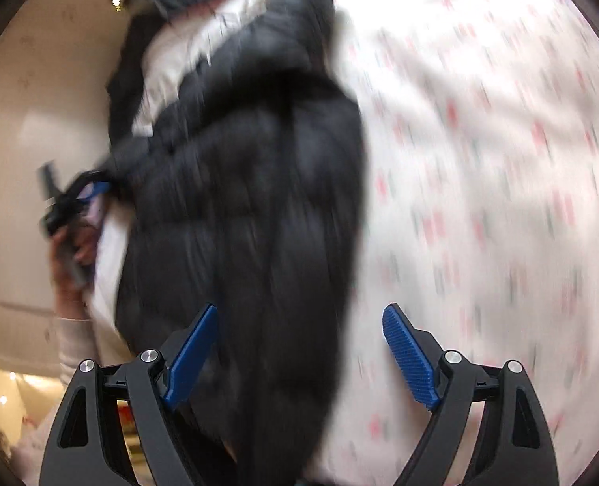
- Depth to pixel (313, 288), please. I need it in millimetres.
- 162 millimetres
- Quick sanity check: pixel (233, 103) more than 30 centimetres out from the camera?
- no
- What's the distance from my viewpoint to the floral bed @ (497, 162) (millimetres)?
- 101 millimetres
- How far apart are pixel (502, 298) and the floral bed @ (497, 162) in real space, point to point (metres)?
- 0.078 metres
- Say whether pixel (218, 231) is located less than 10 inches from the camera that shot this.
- yes
